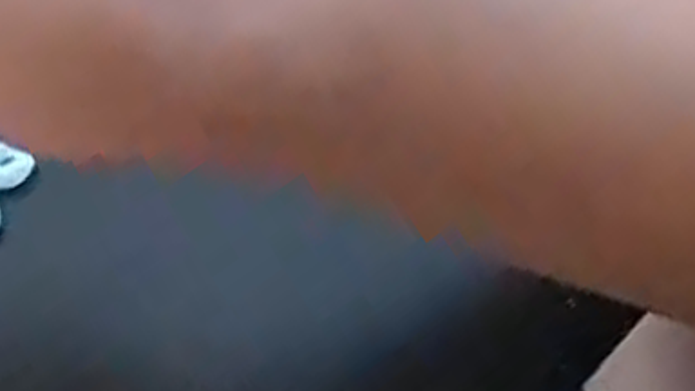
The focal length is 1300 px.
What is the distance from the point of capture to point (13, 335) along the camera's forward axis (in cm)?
31.1

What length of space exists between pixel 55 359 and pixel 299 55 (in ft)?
0.497

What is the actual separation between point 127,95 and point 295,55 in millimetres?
25

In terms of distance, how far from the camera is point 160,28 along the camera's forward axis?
17.6 centimetres

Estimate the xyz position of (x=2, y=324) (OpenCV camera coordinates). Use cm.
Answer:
(-8.4, 3.2, 31.2)

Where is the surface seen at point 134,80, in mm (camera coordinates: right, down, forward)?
(-31, -17, 185)

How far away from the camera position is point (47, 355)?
0.311 meters

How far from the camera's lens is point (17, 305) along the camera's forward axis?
1.026ft

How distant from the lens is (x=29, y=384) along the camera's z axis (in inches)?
12.20

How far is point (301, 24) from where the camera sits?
0.606 ft

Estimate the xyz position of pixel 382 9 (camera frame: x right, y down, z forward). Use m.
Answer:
(0.005, -0.027, 0.189)

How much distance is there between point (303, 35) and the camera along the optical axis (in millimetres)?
185

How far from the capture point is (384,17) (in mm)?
189

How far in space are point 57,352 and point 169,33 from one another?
0.506 ft

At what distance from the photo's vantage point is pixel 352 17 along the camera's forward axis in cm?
18.8

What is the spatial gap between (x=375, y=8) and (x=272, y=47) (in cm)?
1.6
